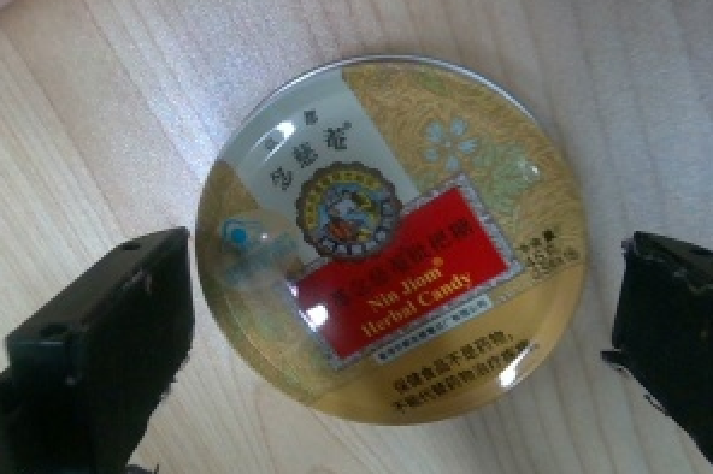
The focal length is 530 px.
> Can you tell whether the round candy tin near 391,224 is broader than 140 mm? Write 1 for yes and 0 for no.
0
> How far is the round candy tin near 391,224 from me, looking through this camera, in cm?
It's 9.6 cm away.
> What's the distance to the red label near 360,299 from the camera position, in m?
Roughly 0.100 m from the viewpoint.
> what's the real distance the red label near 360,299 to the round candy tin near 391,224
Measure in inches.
Around 0.6 in, point to point.
